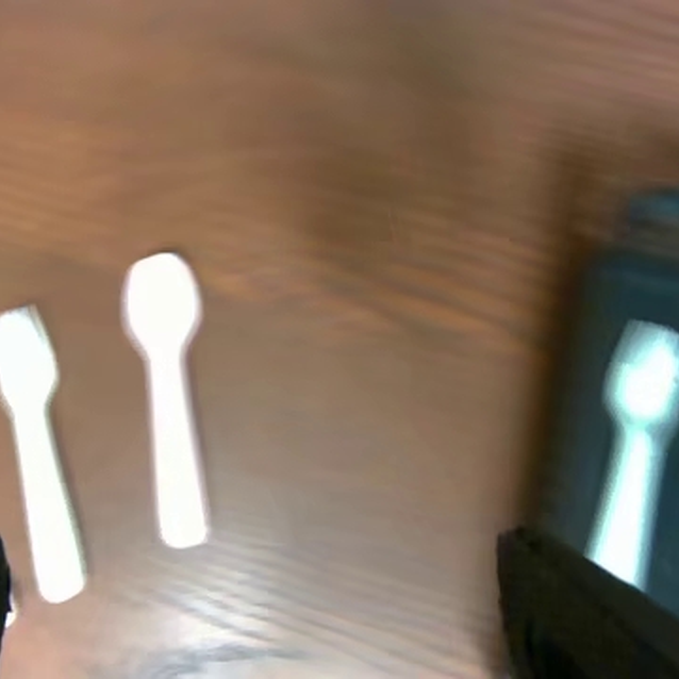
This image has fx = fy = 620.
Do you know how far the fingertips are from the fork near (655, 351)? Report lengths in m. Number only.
0.311
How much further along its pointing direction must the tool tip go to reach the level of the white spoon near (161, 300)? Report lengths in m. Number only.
0.253
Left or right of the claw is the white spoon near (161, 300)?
left
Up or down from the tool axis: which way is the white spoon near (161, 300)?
down
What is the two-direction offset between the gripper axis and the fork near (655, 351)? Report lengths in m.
right by 0.205 / down by 0.077
